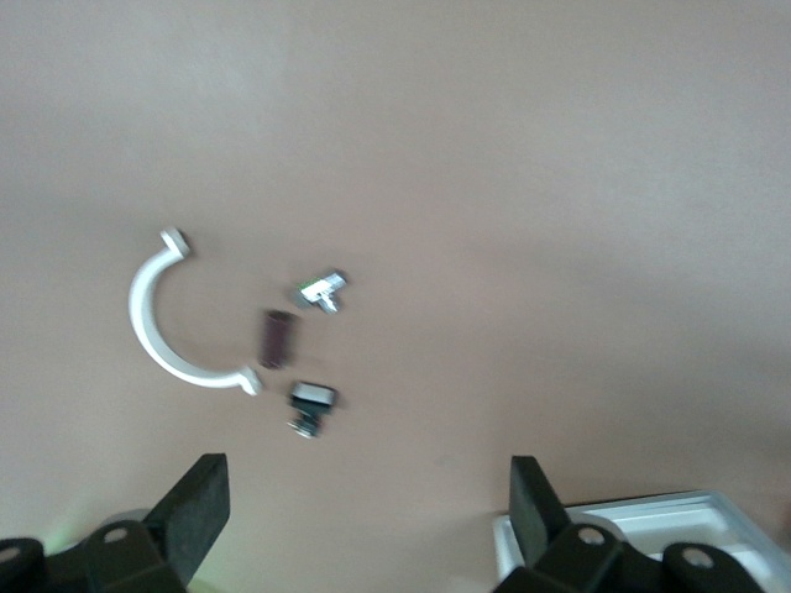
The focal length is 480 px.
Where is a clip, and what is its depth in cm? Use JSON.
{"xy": [309, 405], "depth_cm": 53.9}
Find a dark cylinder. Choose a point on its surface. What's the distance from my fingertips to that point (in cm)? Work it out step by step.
Where the fingertips would meet: at (369, 482), depth: about 16.4 cm
Dark cylinder: at (277, 337), depth: about 52.5 cm
Ahead = object depth - fingertip depth = 52.5 - 16.4 = 36.1 cm
Right of the fingertips: about -12.3 cm
Down from the fingertips: about -2.3 cm
Distance = sqrt(ahead^2 + right^2 + down^2) = sqrt(36.1^2 + (-12.3)^2 + (-2.3)^2) = 38.2 cm
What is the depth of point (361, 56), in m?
0.467
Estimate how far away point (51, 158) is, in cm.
49.6
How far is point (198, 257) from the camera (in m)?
0.525
